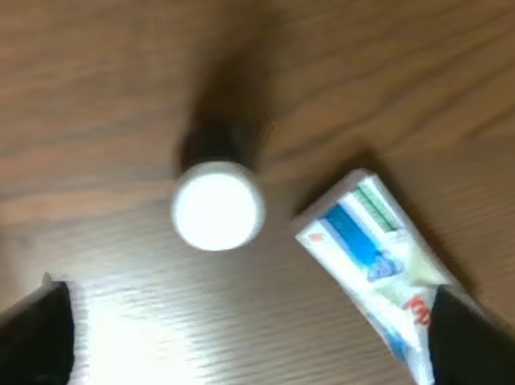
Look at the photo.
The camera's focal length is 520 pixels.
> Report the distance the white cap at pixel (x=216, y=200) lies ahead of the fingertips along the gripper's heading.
84 mm
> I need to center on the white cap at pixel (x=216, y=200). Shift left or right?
Left
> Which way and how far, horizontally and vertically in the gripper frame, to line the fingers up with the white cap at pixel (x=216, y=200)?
12 mm left; 25 mm down
